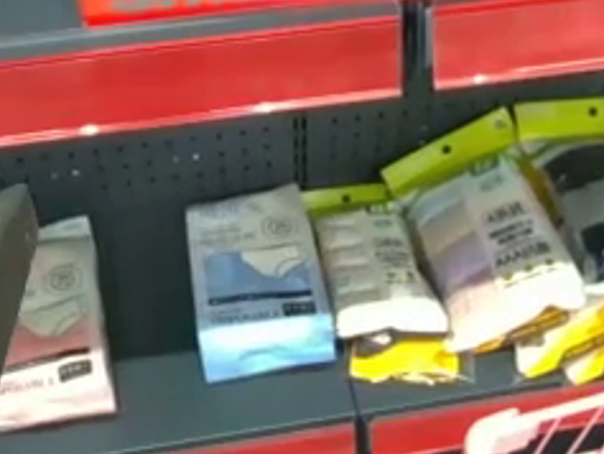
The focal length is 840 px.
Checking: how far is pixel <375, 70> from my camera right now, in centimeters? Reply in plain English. It's about 40 cm away.
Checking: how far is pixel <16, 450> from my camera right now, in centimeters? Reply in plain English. It's about 69 cm away.
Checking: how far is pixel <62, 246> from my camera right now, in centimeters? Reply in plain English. It's about 79 cm away.
